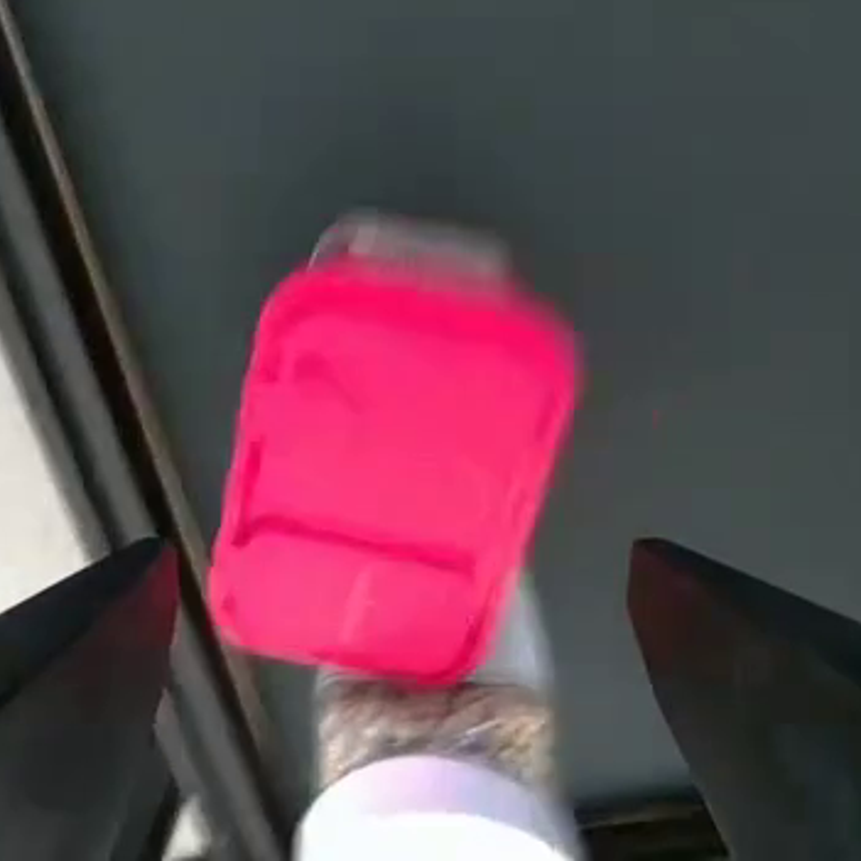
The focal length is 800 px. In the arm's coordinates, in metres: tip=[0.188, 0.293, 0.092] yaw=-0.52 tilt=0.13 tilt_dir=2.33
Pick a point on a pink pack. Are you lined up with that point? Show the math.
Pink pack: at (391, 469)
Going straight down, the gripper lands at: (422, 526)
Error right in the image ≈ -0.005 m
Error up in the image ≈ 0.010 m
Image right, in the arm's axes = (cos(yaw), sin(yaw)) = (cos(-0.52), sin(-0.52)) = (0.868, -0.497)
Image up, in the arm's axes = (-sin(yaw), cos(yaw)) = (0.497, 0.868)
Move = error right × image right + error up × image up = -0.005 × (0.868, -0.497) + 0.010 × (0.497, 0.868) = (0.001, 0.011) m
New position = tip + move = (0.188, 0.293) + (0.001, 0.011) = (0.189, 0.304) m
Length of the move = √(0.001² + 0.011²) = 0.011 m
Lined up (within 0.02 m)? 0.011 < 0.02, so yes
